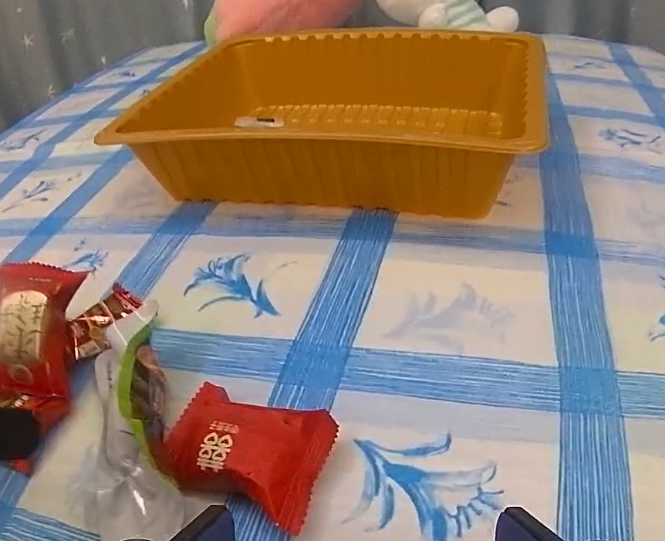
Query: How much larger is the depth of the point at (402, 294) than that of the point at (514, 473)? Measure in cm. Round it. Answer in JSON.
Result: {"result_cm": 9}
Query: What depth would a depth sensor at the camera report for the red packet at (250, 454)? Measure in cm. Round it. Answer in JSON.
Result: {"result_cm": 18}
Query: For the point at (62, 410) and the point at (66, 76), which is farther from the camera? Answer in JSON.
Result: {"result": "point at (66, 76)"}
Query: Could you estimate how far the point at (164, 341) is from the camera? Measure in cm. Round it. Answer in JSON.
Result: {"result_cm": 27}
Query: is the point at (253, 102) further away than 100 centimeters from cam
Answer in JSON.
Result: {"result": false}
